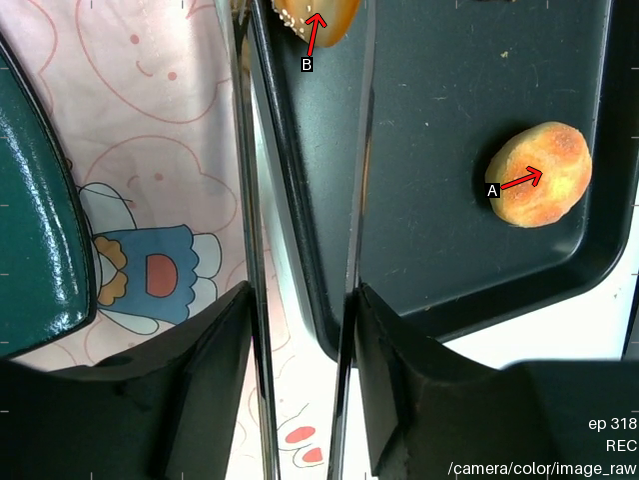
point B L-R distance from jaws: right by 0.2 inches
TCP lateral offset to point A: right by 5.2 inches
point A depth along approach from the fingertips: 3.7 inches
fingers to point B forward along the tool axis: 3.9 inches
